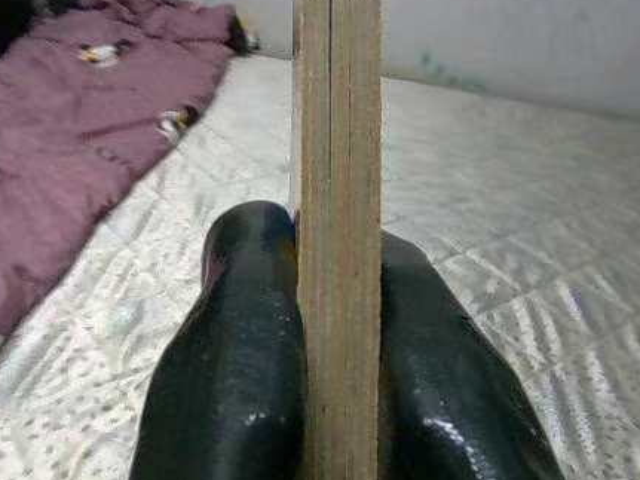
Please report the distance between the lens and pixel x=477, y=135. about 121.9 cm
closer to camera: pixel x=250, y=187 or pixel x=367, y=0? pixel x=367, y=0
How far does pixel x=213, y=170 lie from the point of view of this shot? about 91.7 cm
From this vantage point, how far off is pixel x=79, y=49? about 116.3 cm
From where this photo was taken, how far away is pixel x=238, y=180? about 90.2 cm
